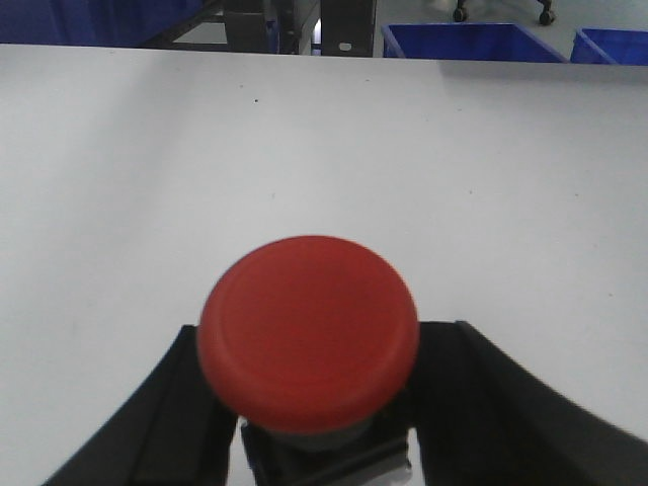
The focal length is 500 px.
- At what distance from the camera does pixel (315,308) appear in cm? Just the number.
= 8.6
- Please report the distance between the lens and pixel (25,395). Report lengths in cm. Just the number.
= 17.9
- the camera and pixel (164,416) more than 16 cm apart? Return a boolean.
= false
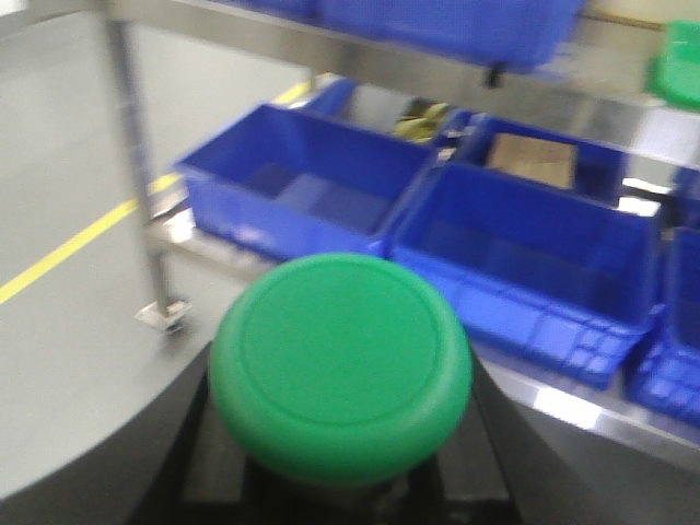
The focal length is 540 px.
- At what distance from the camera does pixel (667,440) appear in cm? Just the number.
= 82.5
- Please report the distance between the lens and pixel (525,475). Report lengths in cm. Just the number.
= 7.6
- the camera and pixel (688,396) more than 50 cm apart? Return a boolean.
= true
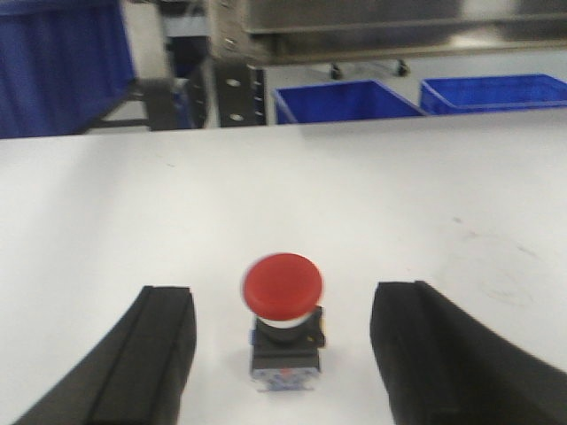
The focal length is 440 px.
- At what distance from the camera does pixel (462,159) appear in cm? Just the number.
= 40.1
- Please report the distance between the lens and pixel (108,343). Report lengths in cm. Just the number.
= 8.9
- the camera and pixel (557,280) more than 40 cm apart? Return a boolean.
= false
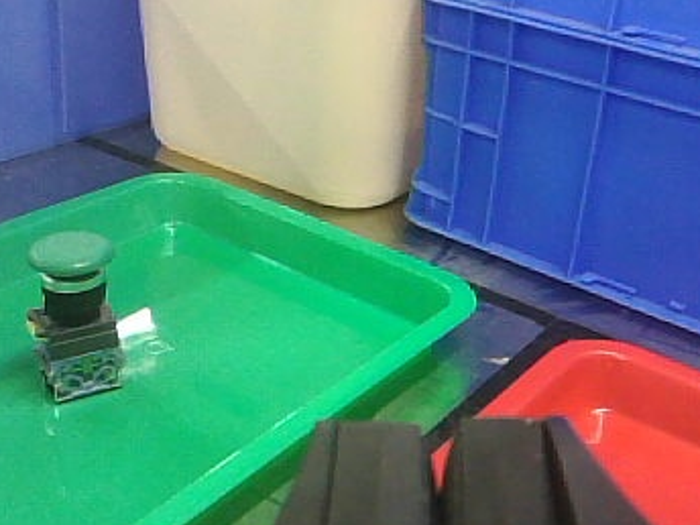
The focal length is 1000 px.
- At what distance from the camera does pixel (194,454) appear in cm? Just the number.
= 46.7
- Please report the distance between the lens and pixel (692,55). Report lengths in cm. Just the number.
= 52.7
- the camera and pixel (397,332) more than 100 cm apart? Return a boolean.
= false
